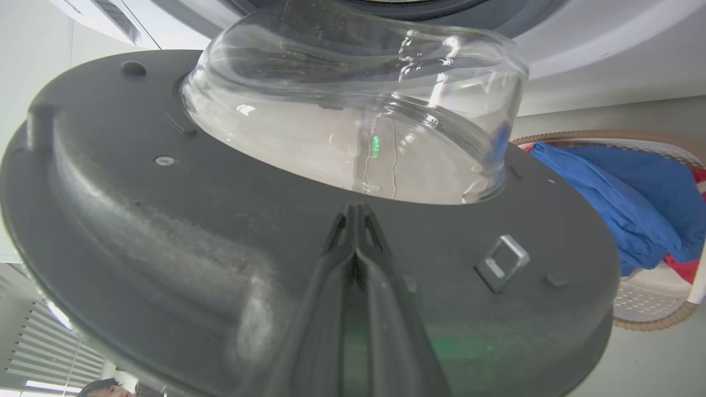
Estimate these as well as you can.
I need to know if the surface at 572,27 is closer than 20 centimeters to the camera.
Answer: no
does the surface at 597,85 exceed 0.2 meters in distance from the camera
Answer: yes
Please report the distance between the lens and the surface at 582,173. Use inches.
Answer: 14.7 inches
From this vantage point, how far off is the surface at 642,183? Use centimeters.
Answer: 33.9 centimeters
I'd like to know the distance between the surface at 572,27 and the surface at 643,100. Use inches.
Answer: 9.6 inches
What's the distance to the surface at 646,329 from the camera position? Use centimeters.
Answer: 39.1 centimeters
